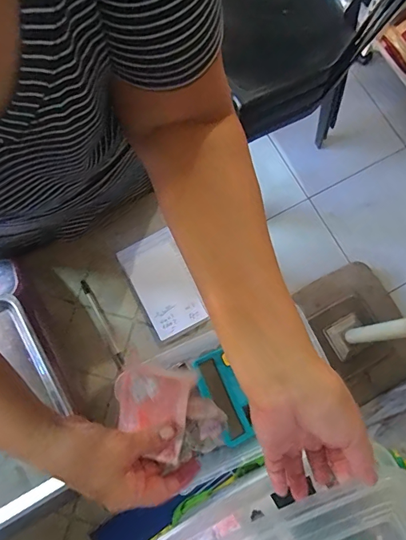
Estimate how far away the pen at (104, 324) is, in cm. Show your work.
Edge pixels: (83, 279), (123, 368)
True size parallel to the image plane: about 14.2 cm
Apparent size = sqrt((123 - 83)^2 + (368 - 279)^2) = 98 px
Focal length: about 420 px
Depth = focal length * true size / apparent size = 420 * 14.2 / 98 = 60.9 cm
